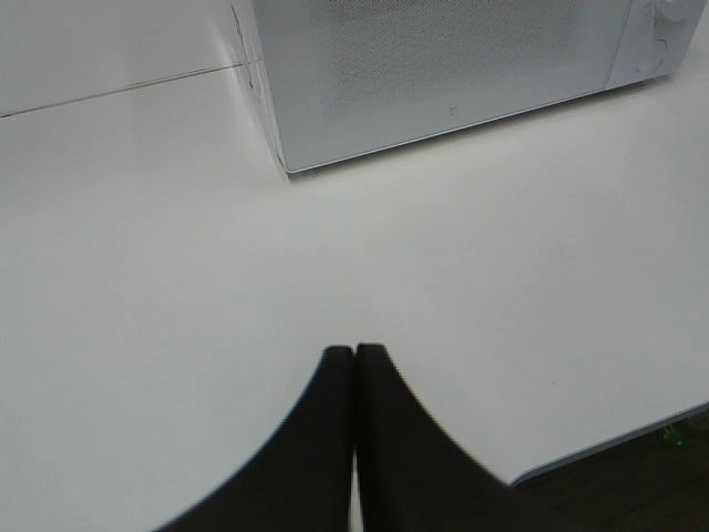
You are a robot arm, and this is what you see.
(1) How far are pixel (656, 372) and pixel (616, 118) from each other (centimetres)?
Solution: 29.7
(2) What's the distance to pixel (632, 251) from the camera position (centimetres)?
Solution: 45.2
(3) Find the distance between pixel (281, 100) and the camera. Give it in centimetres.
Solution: 46.5
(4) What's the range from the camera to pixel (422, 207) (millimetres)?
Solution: 506
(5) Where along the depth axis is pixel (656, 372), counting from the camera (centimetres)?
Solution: 38.0
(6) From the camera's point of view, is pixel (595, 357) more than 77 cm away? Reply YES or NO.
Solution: NO
